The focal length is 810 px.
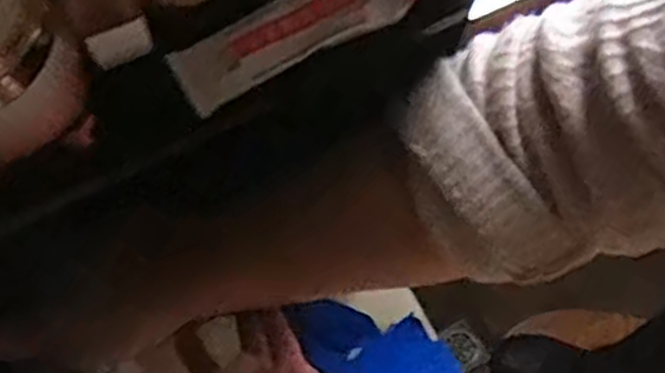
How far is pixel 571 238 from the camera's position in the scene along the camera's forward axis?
28.2 centimetres

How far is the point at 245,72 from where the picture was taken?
0.279 m

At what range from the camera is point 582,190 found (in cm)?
26.8

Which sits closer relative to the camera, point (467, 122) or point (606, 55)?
point (606, 55)

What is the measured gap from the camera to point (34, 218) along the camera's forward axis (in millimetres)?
407

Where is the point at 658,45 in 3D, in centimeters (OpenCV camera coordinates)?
(9.4, -4.1, 23.1)

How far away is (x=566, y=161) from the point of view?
26.6cm

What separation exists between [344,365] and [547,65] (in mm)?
564

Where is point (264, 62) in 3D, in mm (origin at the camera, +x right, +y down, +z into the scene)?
(-23, -43, 280)

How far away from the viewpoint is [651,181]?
24.9 cm

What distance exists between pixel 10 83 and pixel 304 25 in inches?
3.91

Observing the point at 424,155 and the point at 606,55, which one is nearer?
the point at 606,55

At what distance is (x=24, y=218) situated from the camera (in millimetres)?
406

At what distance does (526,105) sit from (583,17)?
0.113 ft

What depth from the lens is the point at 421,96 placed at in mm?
291

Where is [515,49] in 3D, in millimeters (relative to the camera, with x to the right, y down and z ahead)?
(63, -48, 278)

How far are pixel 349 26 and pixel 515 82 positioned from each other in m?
0.060

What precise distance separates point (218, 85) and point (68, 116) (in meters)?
0.053

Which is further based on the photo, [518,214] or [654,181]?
[518,214]

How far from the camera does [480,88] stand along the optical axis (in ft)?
0.919
